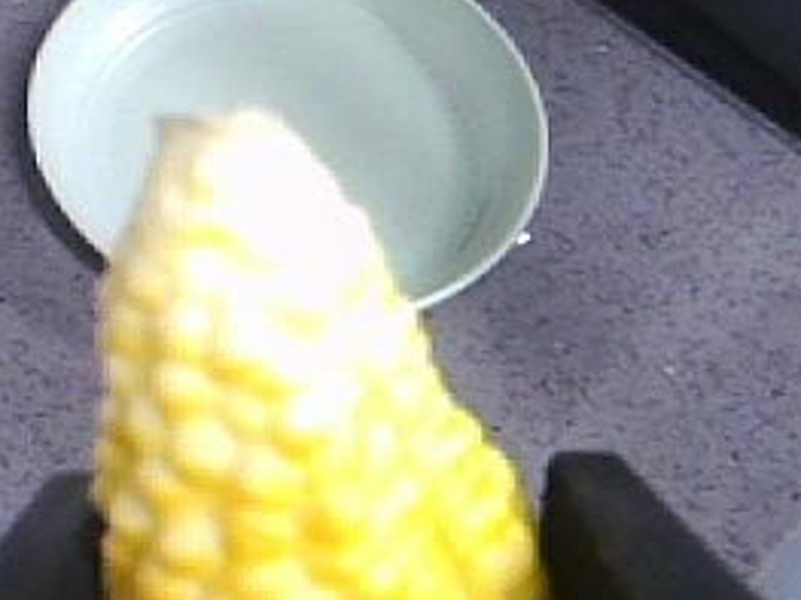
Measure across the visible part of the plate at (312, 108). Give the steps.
Actual size ~ 20.0 cm
Edge pixels: (36, 64), (547, 147)
Apparent size = sqrt((547 - 36)**2 + (147 - 64)**2) = 518 px
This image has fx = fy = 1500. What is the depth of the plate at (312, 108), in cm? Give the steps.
Depth = focal length * actual size / apparent size = 1500 * 20.0 / 518 = 57.9 cm
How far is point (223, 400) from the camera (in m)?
0.098
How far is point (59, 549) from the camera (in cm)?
10.0
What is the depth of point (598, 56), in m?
0.649
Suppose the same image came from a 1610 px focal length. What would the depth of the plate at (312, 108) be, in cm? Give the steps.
Depth = focal length * actual size / apparent size = 1610 * 20.0 / 518 = 62.2 cm
